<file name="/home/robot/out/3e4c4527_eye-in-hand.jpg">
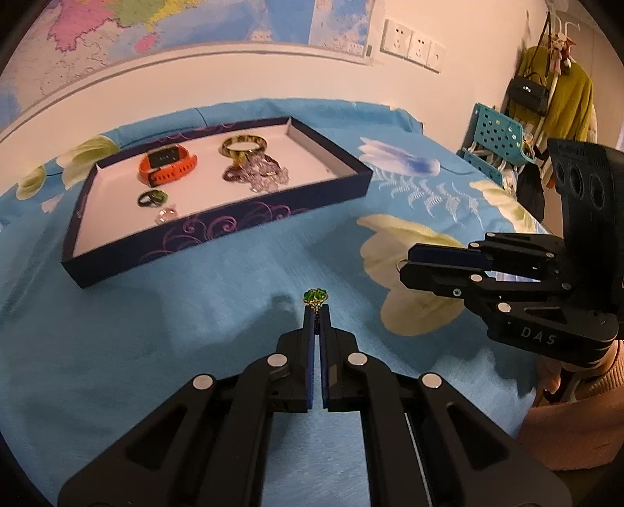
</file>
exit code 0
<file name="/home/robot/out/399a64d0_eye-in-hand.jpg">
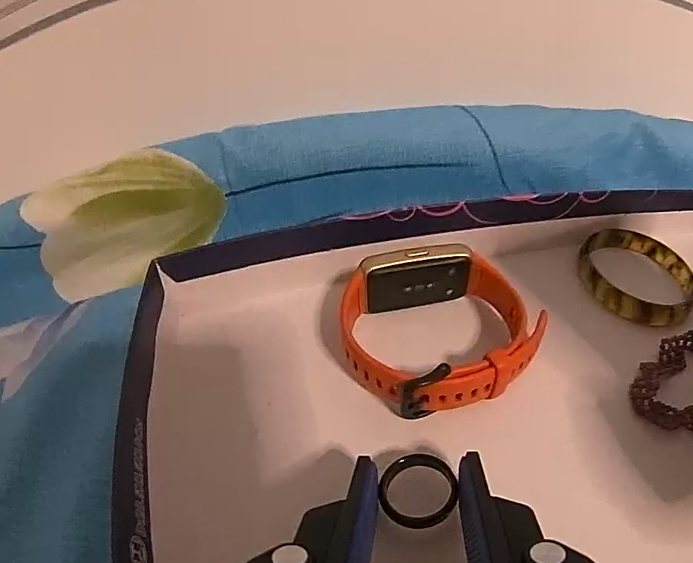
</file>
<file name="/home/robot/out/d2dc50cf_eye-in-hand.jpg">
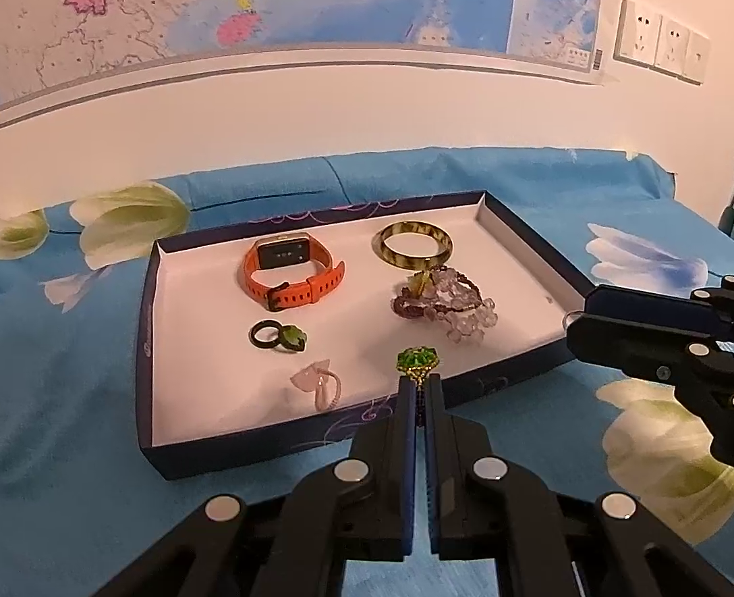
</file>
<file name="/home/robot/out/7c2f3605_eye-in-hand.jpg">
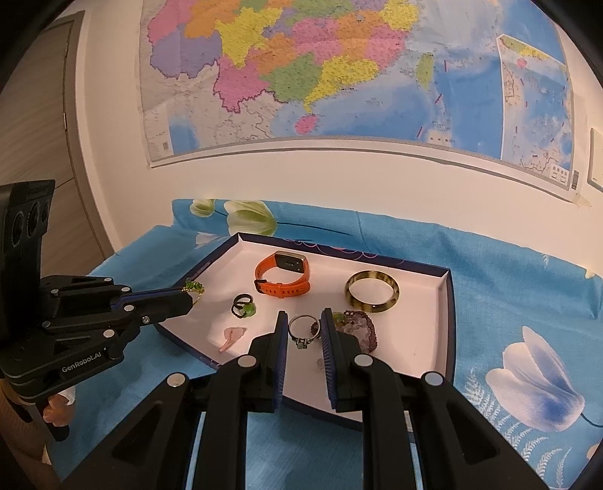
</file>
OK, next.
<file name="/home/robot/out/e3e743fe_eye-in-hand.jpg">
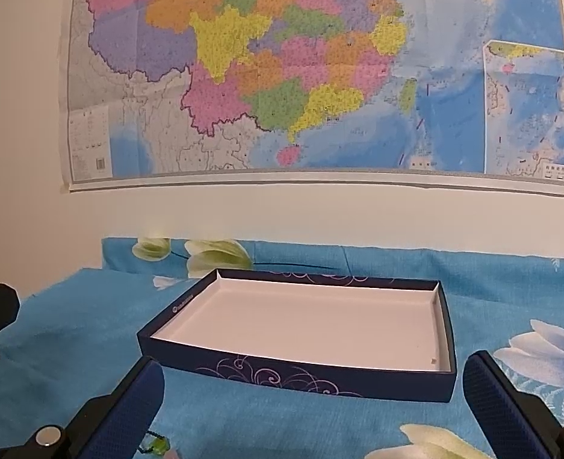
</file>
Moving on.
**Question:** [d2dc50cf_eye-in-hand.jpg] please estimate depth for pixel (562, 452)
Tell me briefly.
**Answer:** 198 millimetres from the camera.

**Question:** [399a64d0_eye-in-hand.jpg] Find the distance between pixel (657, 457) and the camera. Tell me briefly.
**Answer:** Maybe 119 millimetres.

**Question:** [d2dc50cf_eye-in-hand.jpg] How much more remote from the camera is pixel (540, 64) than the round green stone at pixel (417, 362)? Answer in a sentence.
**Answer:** Pixel (540, 64) is farther by 260 millimetres.

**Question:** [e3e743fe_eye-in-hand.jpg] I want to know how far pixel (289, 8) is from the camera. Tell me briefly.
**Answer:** Somewhere near 470 millimetres.

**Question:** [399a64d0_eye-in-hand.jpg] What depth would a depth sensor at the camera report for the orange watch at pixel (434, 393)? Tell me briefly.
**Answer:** Roughly 134 millimetres from the viewpoint.

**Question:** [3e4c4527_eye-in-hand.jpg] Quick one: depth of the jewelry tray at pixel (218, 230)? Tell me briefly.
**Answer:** Close to 176 millimetres.

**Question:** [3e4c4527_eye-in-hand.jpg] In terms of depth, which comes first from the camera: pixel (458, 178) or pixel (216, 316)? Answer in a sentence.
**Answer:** Pixel (216, 316) is closer to the camera.

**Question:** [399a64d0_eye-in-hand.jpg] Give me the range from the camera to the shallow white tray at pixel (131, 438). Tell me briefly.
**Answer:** 118 millimetres from the camera.

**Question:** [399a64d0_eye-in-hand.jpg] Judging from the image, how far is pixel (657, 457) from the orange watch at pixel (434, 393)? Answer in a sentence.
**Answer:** It comes to 81 millimetres.

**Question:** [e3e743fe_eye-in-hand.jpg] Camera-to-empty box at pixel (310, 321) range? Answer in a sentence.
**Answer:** Its depth is about 401 millimetres.

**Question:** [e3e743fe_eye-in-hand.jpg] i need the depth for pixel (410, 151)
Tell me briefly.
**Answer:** Estimated at 470 millimetres.

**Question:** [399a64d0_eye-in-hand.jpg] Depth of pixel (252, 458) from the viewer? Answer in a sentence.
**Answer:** The depth is 133 millimetres.

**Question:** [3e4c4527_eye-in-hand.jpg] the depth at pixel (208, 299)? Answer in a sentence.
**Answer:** The depth is 144 millimetres.

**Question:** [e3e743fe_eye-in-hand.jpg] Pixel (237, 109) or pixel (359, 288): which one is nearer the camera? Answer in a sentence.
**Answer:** It looks like pixel (359, 288) is nearer.

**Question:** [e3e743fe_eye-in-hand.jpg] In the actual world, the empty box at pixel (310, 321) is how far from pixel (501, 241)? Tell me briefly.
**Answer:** Straight line: 294 millimetres.

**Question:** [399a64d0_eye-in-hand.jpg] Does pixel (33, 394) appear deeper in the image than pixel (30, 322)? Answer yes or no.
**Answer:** No

